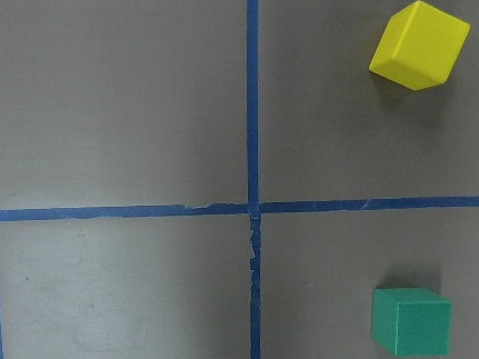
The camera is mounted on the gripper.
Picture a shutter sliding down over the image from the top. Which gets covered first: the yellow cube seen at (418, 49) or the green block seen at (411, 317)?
the yellow cube
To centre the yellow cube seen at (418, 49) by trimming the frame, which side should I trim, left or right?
left
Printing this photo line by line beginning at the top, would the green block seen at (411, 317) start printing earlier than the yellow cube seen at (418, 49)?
no
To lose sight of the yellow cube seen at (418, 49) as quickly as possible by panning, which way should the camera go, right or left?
left
